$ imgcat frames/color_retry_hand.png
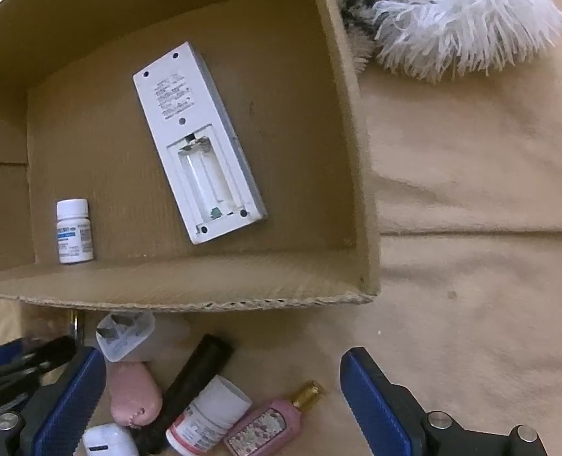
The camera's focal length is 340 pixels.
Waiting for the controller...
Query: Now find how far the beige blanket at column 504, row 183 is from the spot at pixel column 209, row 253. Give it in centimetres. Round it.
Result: 18cm.
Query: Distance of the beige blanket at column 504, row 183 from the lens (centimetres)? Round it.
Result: 17cm.
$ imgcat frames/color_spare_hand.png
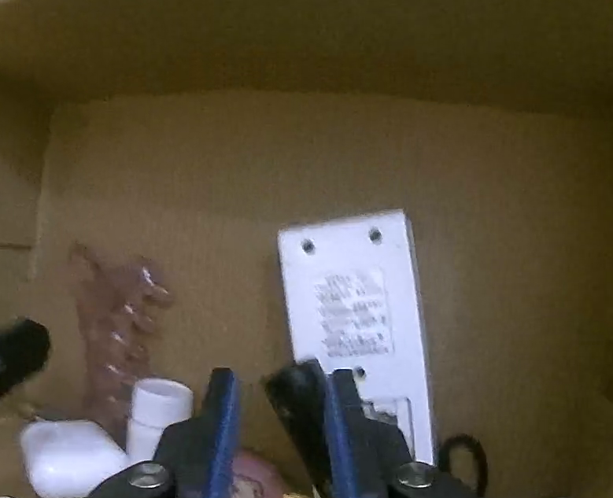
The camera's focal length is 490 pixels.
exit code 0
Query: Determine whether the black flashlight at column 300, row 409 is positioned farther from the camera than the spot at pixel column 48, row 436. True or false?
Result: False.
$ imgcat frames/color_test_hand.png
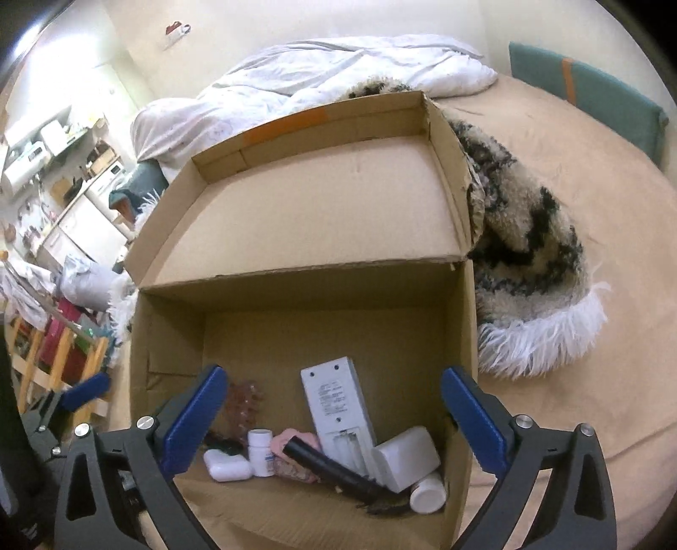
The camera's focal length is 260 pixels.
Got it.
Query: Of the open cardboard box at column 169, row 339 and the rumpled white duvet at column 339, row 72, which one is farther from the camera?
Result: The rumpled white duvet.
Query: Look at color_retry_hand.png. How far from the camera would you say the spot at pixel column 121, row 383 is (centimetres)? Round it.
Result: 18cm.
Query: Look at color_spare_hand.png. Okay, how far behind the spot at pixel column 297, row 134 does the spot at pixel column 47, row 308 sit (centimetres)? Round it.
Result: 4cm.
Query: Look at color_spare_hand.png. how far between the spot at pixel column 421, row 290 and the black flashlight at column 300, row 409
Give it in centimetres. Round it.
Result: 6cm.
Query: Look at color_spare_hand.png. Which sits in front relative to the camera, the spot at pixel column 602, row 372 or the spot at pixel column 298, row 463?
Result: The spot at pixel column 602, row 372.
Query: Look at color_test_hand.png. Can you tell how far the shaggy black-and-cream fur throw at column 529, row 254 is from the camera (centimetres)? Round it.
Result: 19cm.
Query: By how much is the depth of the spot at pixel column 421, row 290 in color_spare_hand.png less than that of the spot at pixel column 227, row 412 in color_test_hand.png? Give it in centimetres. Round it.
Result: 8cm.
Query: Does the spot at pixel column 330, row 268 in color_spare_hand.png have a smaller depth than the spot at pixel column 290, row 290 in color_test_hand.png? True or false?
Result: True.
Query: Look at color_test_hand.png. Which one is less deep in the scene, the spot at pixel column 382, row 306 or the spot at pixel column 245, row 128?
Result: The spot at pixel column 382, row 306.
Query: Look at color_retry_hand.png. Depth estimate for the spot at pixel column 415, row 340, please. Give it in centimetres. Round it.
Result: 16cm.
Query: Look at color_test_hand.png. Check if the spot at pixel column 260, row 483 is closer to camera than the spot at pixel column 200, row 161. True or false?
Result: True.
